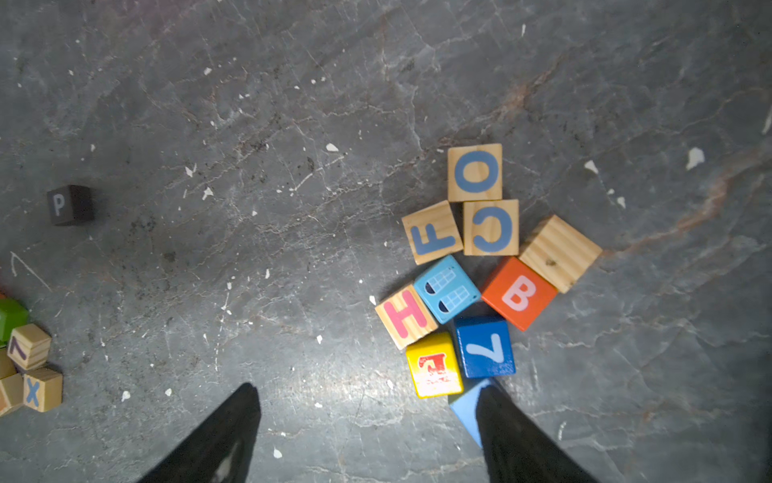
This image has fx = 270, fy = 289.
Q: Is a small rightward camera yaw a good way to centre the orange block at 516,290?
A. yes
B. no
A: A. yes
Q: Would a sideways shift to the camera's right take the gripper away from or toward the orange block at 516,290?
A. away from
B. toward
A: B. toward
